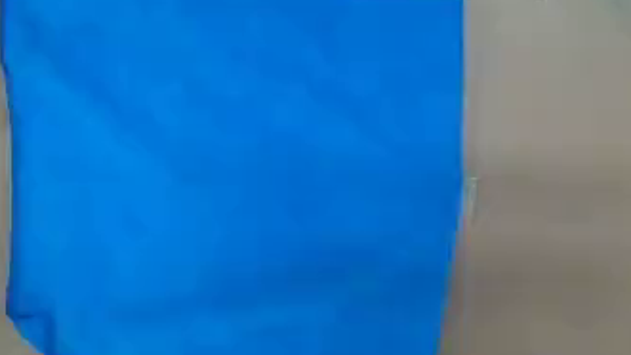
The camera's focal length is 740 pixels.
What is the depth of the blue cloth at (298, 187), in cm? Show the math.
Actual size ≈ 38.4 cm
Opposite edges: (13, 173), (460, 196)
Apparent size = √((460 - 13)² + (196 - 173)²) = 448 px
Distance from the camera = focal length × actual size / apparent size = 740 × 38.4 / 448 = 63.4 cm
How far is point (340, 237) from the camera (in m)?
0.621
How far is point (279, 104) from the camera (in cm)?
60.6
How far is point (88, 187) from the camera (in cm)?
62.9
